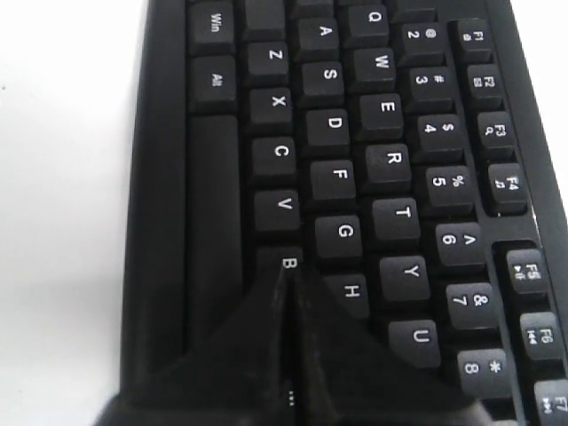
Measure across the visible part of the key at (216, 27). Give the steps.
Actual span: about 1.7 cm
Edge pixels: (187, 29), (233, 27)
Span in the image = sqrt((233 - 187)^2 + (29 - 27)^2) = 46 px
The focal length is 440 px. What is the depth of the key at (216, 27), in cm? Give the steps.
Depth = focal length * actual span / span in the image = 440 * 1.7 / 46 = 16.3 cm
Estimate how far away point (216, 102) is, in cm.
15.3
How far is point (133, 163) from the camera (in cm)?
15.4
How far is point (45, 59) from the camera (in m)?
0.175
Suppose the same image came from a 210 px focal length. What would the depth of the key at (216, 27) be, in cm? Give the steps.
Depth = focal length * actual span / span in the image = 210 * 1.7 / 46 = 7.8 cm
